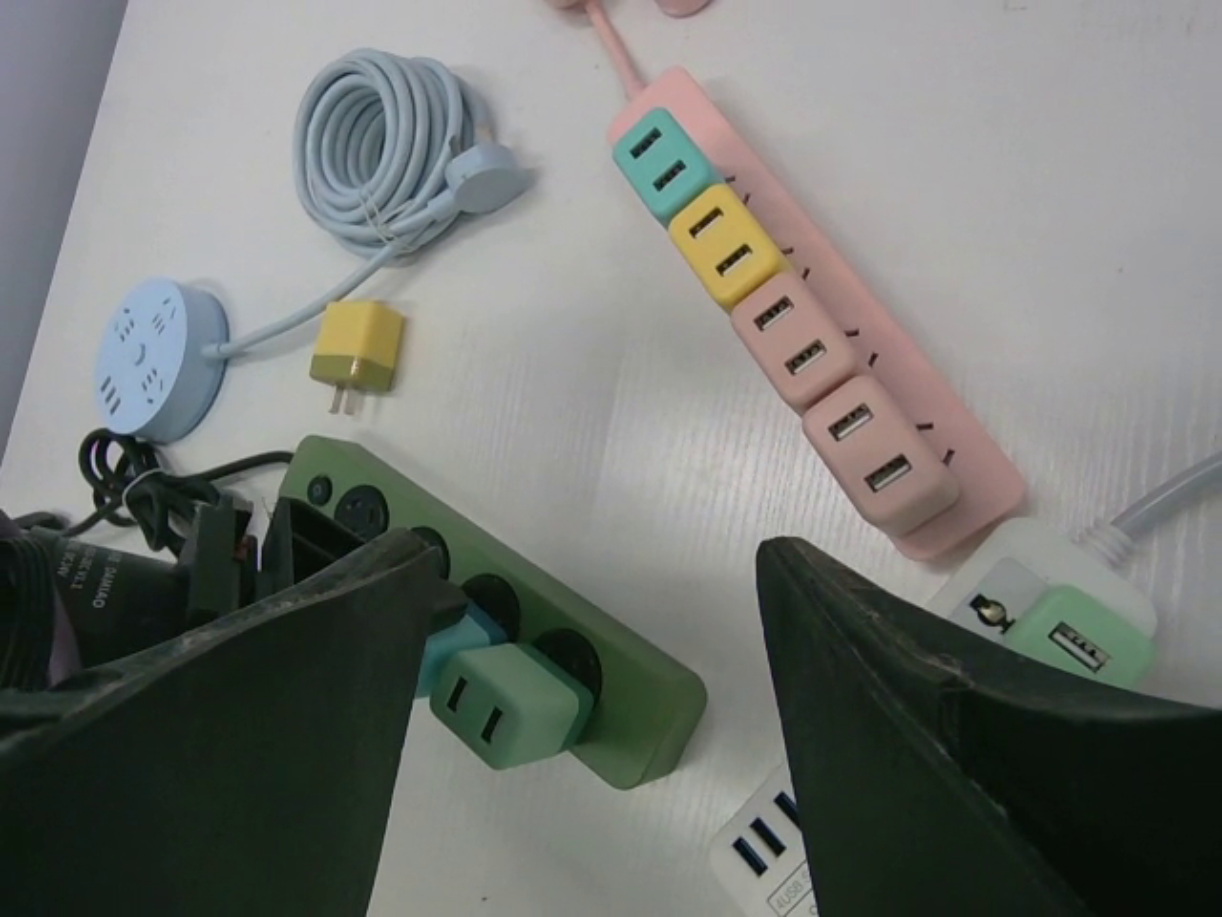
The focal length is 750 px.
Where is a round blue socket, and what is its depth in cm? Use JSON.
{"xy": [155, 377], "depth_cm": 48.0}
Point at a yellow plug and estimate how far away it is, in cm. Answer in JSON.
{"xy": [363, 333], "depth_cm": 39.3}
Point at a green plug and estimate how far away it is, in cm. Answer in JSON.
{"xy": [1072, 631], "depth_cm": 18.4}
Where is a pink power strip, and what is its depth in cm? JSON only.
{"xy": [990, 488], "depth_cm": 23.2}
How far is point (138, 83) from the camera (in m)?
0.628
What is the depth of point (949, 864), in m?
0.070
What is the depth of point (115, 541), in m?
0.513
